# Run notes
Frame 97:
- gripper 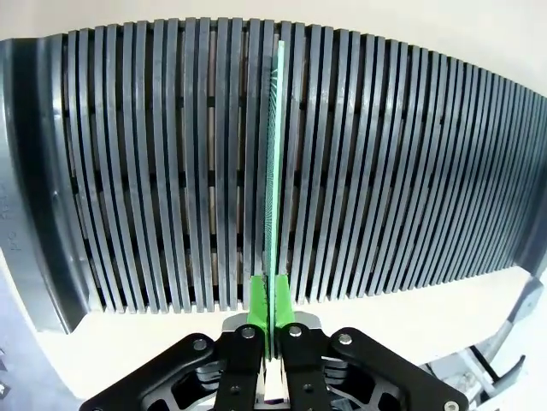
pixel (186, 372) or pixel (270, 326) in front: pixel (186, 372)
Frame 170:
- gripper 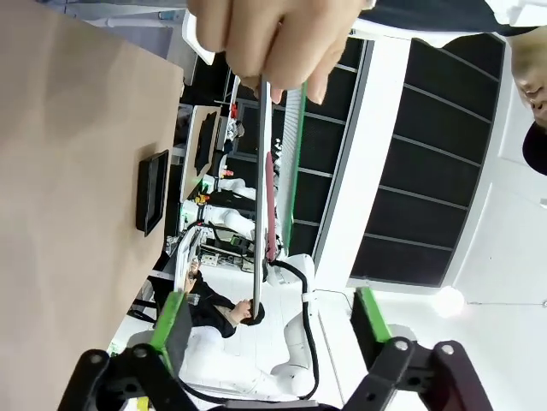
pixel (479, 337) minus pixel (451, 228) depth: -1.029 m
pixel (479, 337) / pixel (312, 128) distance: 4.464 m
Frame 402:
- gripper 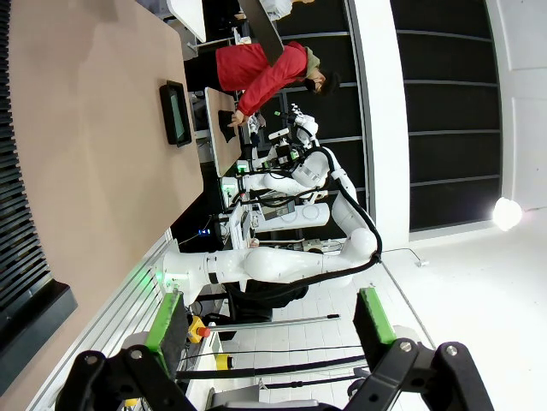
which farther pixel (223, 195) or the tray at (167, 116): pixel (223, 195)
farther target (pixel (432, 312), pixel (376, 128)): pixel (376, 128)
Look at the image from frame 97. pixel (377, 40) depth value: 0.151 m
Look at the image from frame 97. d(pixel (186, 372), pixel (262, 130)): 0.119 m
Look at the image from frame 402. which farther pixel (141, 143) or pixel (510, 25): pixel (510, 25)
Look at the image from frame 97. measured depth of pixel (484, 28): 0.173 m
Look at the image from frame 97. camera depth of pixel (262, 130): 0.158 m
